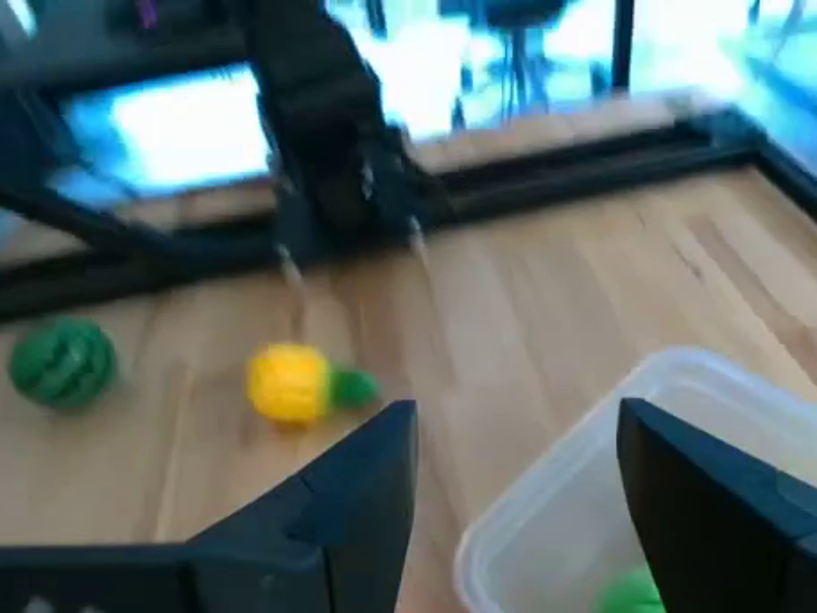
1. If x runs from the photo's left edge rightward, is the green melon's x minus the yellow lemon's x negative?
yes
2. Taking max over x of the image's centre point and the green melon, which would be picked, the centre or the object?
the centre
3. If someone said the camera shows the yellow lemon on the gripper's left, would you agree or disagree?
agree
